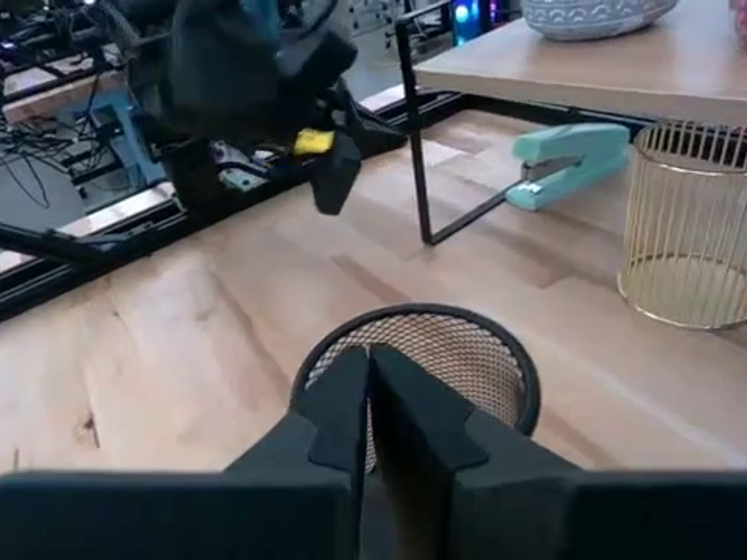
In the wrist camera image, what side-to-side and up-down translation aligns the tool tip with the grey patterned pot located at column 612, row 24?
A: 7 inches to the left and 4 inches up
B: 7 inches to the left and 4 inches down
C: 7 inches to the right and 4 inches down
D: 7 inches to the right and 4 inches up
D
